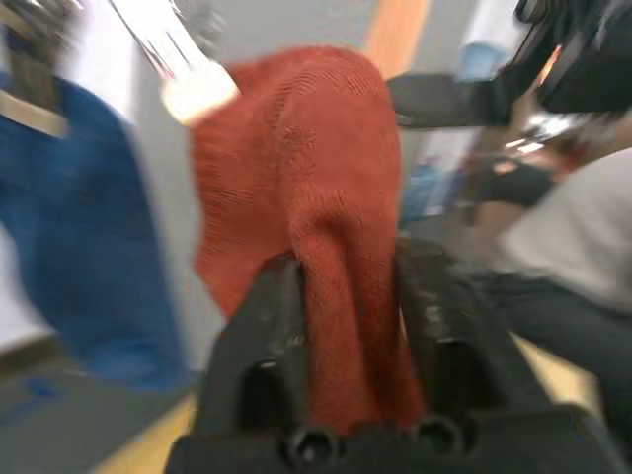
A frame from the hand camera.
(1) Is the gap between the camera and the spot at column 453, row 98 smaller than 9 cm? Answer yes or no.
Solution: no
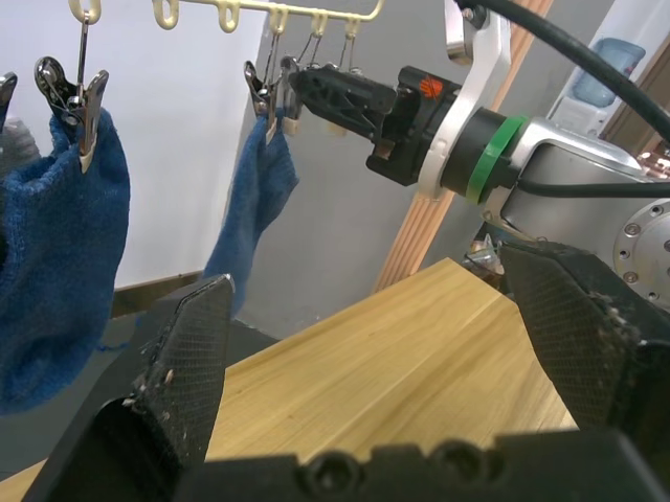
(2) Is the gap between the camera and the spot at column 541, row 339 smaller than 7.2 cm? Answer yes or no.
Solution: no
